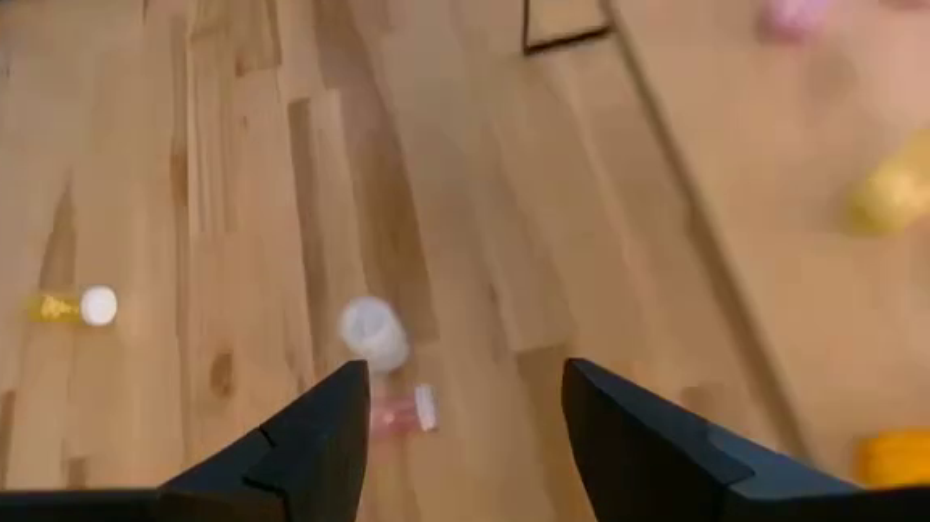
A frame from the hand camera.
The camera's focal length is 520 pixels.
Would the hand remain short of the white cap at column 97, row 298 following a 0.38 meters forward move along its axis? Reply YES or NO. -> NO
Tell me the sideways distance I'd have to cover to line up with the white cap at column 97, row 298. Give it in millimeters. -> About 247 millimeters to the left, I think.
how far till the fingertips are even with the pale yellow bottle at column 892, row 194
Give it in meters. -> 0.103 meters.
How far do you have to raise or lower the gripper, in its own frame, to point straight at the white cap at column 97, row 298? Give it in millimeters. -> Go 81 millimeters down.
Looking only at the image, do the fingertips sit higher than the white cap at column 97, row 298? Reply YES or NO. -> NO.
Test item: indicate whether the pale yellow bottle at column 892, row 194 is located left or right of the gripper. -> Going by the photo, right.
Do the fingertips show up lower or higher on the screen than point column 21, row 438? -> The fingertips are higher in the shot.
